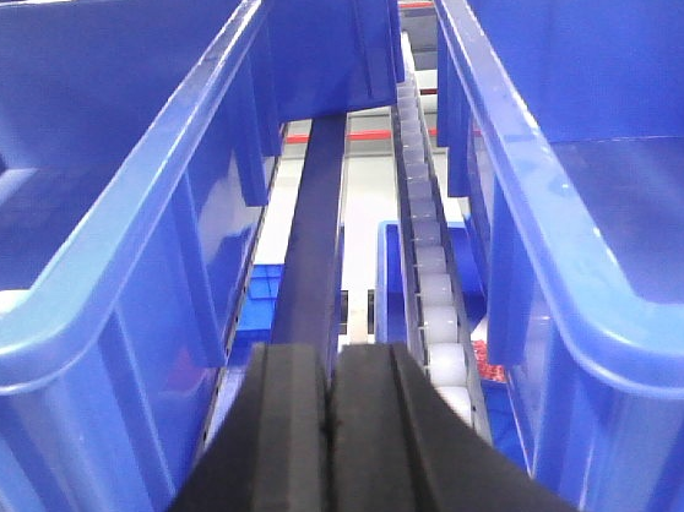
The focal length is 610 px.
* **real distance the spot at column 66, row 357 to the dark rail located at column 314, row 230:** 31.6 cm
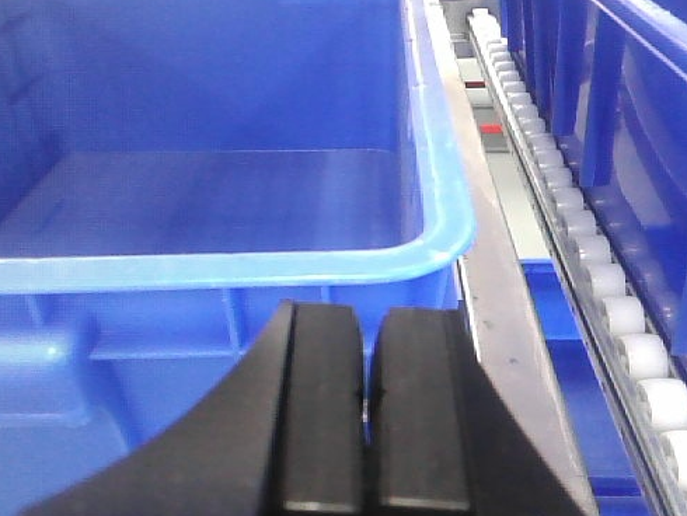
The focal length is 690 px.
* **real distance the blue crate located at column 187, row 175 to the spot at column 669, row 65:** 37.4 cm
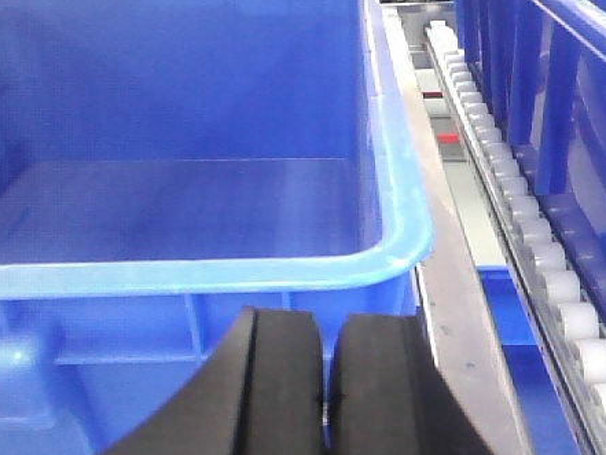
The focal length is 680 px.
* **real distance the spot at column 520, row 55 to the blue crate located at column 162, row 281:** 46.6 cm
